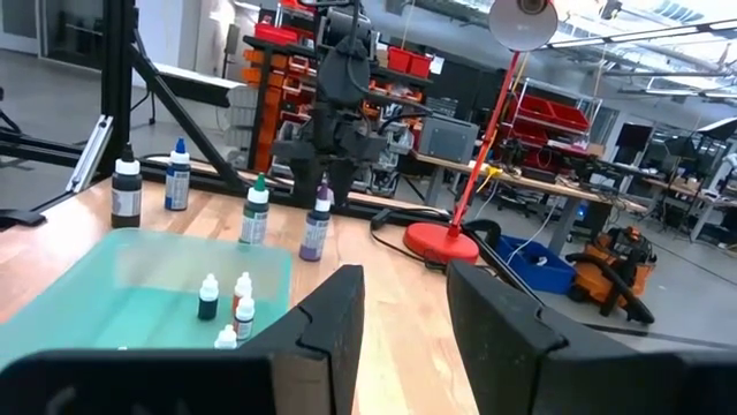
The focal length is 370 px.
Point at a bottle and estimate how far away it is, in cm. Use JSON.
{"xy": [177, 171], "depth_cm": 57.4}
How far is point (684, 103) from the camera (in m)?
4.61
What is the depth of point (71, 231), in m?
0.47
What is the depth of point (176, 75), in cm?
344.1
